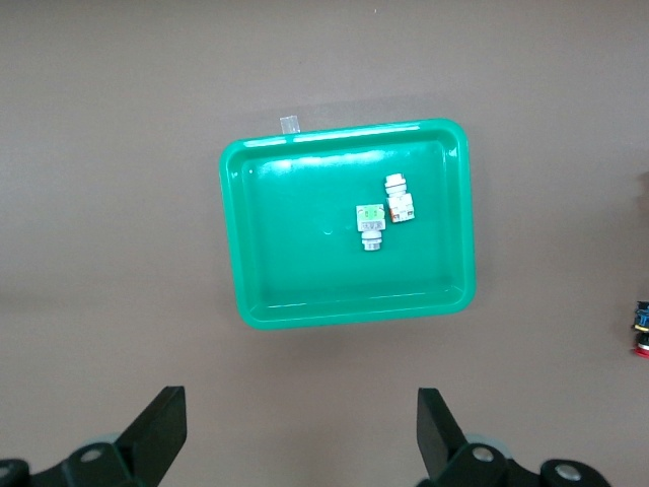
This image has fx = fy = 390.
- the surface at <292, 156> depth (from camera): 54.6 cm
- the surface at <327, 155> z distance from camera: 54.6 cm
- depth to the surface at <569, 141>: 53.4 cm
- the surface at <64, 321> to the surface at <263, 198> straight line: 36.4 cm
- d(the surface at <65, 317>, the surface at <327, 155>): 46.7 cm
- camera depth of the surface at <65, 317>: 59.7 cm
